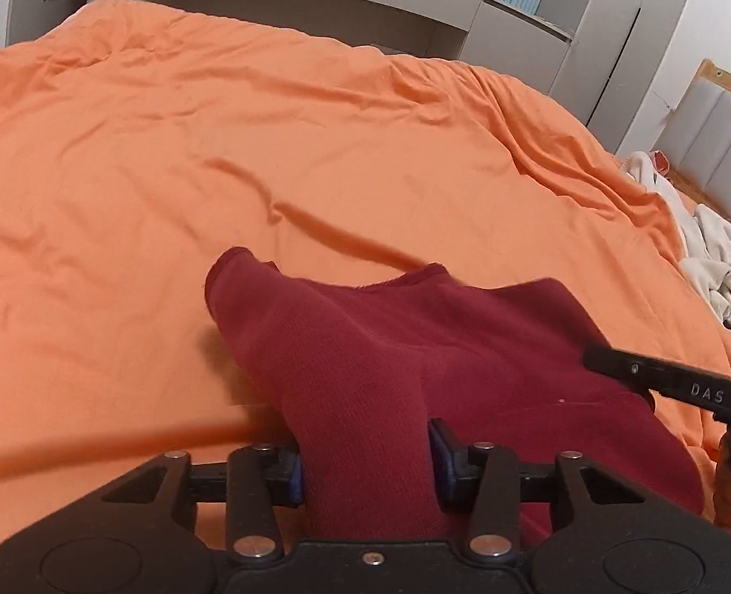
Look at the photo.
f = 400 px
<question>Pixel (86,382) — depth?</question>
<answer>Roughly 176 millimeters from the viewpoint.</answer>
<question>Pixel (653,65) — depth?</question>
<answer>Roughly 1351 millimeters from the viewpoint.</answer>
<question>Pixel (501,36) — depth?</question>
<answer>Roughly 1346 millimeters from the viewpoint.</answer>
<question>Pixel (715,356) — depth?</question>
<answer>Roughly 386 millimeters from the viewpoint.</answer>
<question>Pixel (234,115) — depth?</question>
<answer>Roughly 516 millimeters from the viewpoint.</answer>
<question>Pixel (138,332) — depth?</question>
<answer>Roughly 220 millimeters from the viewpoint.</answer>
